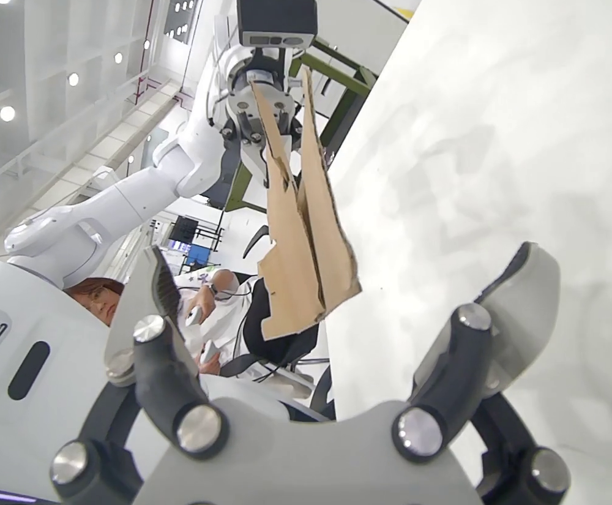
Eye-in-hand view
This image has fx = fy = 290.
If I'm looking through this camera, how far away is the spot at x=540, y=344? I need it in mm. Return JSON.
Answer: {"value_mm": 73}
In the actual world, the spot at x=544, y=8 is how far from the spot at x=59, y=184? I need it in mm. Return JSON.
Answer: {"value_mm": 6648}
How far away does the spot at x=276, y=84 sit from the point where this was shot? I need it in mm. Return JSON.
Answer: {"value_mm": 315}
please estimate depth for the spot at x=59, y=184
I need it in mm. Return JSON.
Answer: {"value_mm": 5013}
How far is it from the spot at x=540, y=344 over to the spot at x=153, y=51? I need it in mm. Return JSON.
Answer: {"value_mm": 7604}
